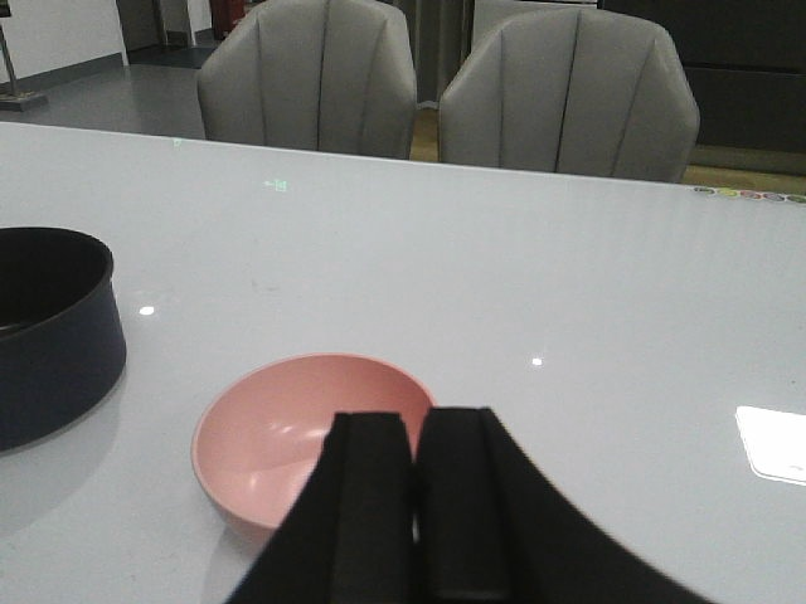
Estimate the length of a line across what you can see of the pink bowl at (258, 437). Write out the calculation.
True size ≈ 13.1 cm
Opposite edges: (205, 488), (400, 370)
Size in pixels = sqrt((400 - 205)^2 + (488 - 370)^2) = 228 px
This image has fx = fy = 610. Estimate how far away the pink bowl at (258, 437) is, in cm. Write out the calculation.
Distance = focal length * true size / size in pixels = 610 * 13.1 / 228 = 35.0 cm
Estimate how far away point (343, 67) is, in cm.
121.2
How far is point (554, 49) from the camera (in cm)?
111.8
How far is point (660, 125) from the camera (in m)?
1.04
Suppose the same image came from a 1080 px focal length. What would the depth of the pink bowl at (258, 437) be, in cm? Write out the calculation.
Distance = focal length * true size / size in pixels = 1080 * 13.1 / 228 = 62.1 cm
